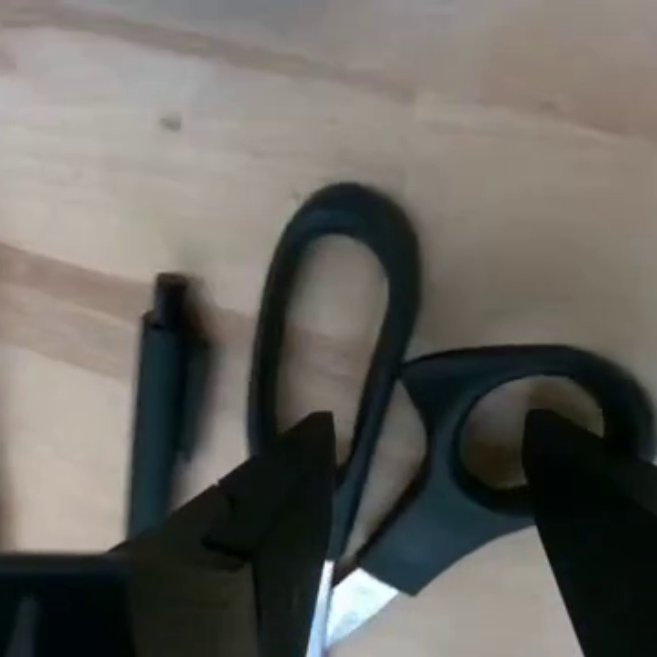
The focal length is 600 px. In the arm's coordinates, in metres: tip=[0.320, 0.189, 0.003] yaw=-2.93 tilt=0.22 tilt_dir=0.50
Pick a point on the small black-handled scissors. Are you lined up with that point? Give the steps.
Small black-handled scissors: at (451, 513)
Where the gripper would land: (427, 430)
Error right in the picture: about 0.006 m
Error up in the picture: about -0.017 m
Picture right, in the arm's axes = (cos(yaw), sin(yaw)) = (cos(-2.93), sin(-2.93)) = (-0.978, -0.210)
Picture up, in the arm's axes = (-sin(yaw), cos(yaw)) = (0.210, -0.978)
Move = error right * picture right + error up * picture up = 0.006 * (-0.978, -0.210) + (-0.017) * (0.210, -0.978) = (-0.009, 0.015) m
Goal = tip + move = (0.320, 0.189) + (-0.009, 0.015) = (0.311, 0.204) m
Length of the move = sqrt((-0.009)^2 + 0.015^2) = 0.017 m
Lined up (within 0.02 m)? 0.017 < 0.02, so yes
